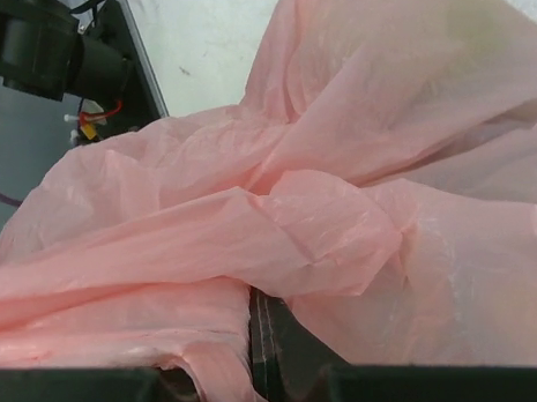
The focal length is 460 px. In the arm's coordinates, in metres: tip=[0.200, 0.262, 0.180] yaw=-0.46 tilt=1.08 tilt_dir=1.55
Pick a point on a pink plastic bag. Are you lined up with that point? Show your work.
Pink plastic bag: pixel (482, 237)
Going straight down, the gripper lands at: (421, 274)
Gap right in the picture ≈ 0.052 m
Gap up in the picture ≈ 0.019 m
Picture right, in the arm's axes = (cos(yaw), sin(yaw)) = (cos(-0.46), sin(-0.46)) = (0.896, -0.444)
Picture up, in the arm's axes = (-sin(yaw), cos(yaw)) = (0.444, 0.896)
Move = gap right * picture right + gap up * picture up = 0.052 * (0.896, -0.444) + 0.019 * (0.444, 0.896) = (0.055, -0.006) m
Goal = tip + move = (0.200, 0.262) + (0.055, -0.006) = (0.255, 0.256) m
Distance to move = sqrt(0.055^2 + (-0.006)^2) = 0.055 m
Lined up (within 0.02 m)? 0.055 >= 0.02, so no
